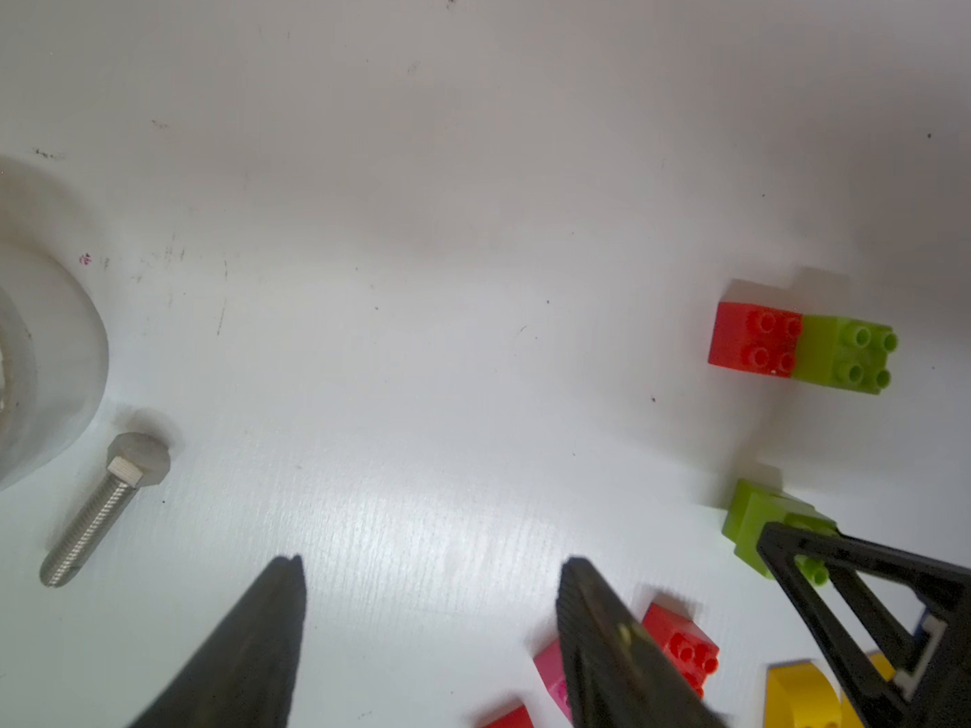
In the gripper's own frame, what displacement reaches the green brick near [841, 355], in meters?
right by 0.199; down by 0.026; forward by 0.129

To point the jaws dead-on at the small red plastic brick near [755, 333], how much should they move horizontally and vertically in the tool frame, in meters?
right by 0.164; down by 0.021

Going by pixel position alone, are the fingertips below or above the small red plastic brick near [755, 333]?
Below

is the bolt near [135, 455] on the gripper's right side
No

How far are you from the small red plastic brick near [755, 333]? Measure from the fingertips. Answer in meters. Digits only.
0.218

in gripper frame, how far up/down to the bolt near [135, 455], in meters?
down by 0.041

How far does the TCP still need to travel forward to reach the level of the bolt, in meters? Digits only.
0.080

